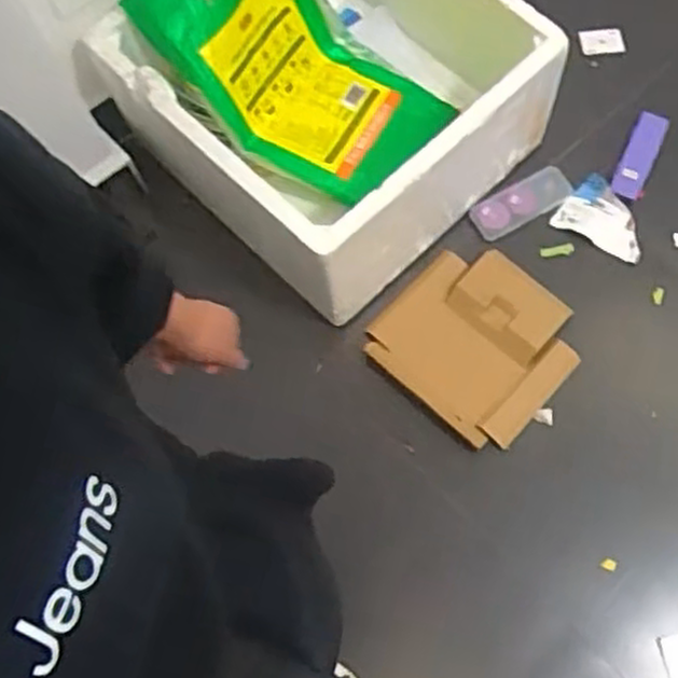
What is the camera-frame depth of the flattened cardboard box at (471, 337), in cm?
140.9
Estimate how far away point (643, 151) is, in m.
1.540
